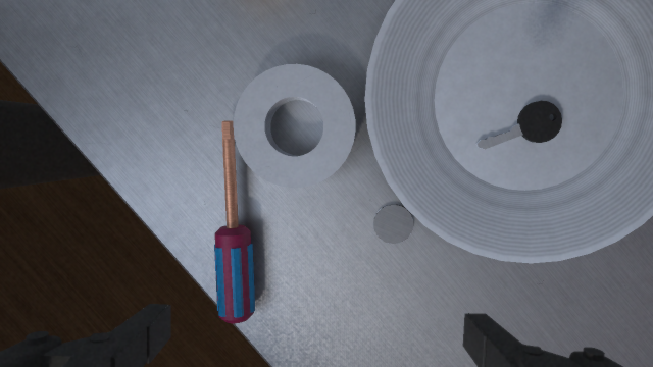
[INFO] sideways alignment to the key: 4.5 inches to the right
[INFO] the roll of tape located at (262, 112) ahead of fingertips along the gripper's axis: 4.1 inches
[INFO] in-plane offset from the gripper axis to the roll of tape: 1.2 inches to the left / 3.0 inches up
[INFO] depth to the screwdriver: 9.5 inches
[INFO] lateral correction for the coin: 1.7 inches to the right
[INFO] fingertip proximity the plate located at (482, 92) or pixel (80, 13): The plate
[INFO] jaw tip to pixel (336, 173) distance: 5.0 inches
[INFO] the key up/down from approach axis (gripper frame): 2.7 inches up
